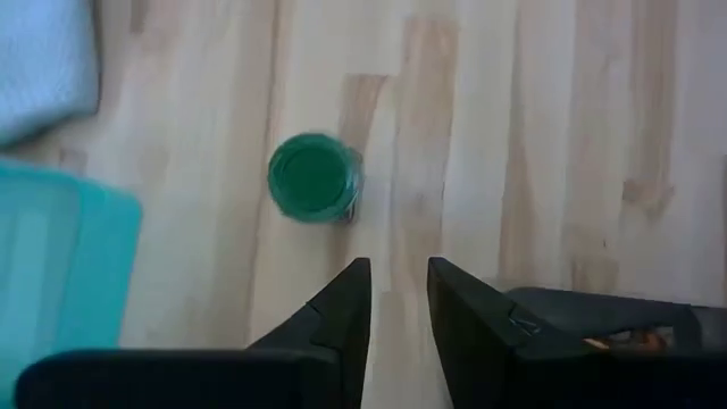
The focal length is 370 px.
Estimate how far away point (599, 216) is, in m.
0.282
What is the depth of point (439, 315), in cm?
9.4
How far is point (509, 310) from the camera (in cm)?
7.1
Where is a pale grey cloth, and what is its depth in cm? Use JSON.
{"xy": [49, 63], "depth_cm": 27.2}
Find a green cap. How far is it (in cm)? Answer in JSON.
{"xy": [314, 166], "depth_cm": 17.9}
